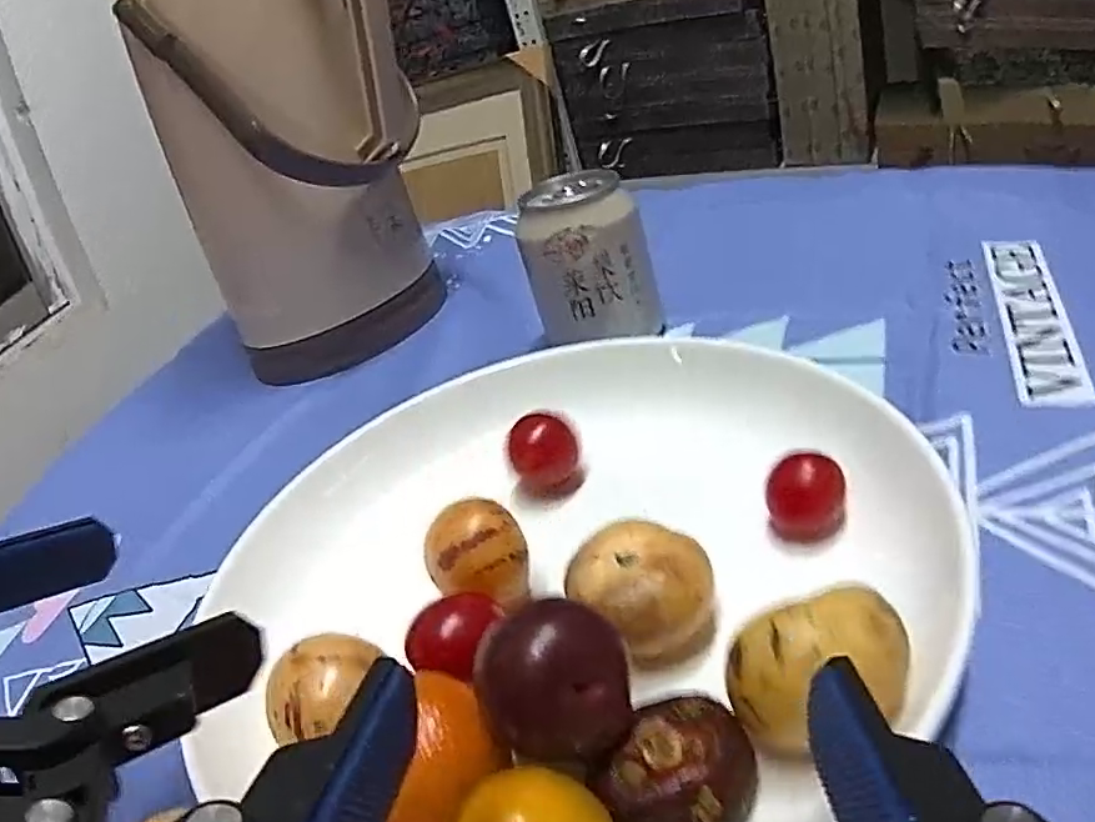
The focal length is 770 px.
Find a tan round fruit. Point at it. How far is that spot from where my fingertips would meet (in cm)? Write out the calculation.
Where the fingertips would meet: pixel (616, 692), depth ≈ 12.9 cm
Tan round fruit: pixel (778, 653), depth ≈ 16.5 cm
Forward = object depth - fingertip depth = 16.5 - 12.9 = 3.6 cm
Right of the fingertips ≈ 3.6 cm
Down from the fingertips ≈ 0.2 cm
Total distance = sqrt(forward^2 + right^2 + down^2) = sqrt(3.6^2 + 3.6^2 + 0.2^2) = 5.1 cm
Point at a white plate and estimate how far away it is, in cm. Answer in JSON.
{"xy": [681, 429], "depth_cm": 30.9}
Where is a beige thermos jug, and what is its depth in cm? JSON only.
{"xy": [257, 34], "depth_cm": 36.7}
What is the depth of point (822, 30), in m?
1.098
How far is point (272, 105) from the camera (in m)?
0.387
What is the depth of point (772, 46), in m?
1.147
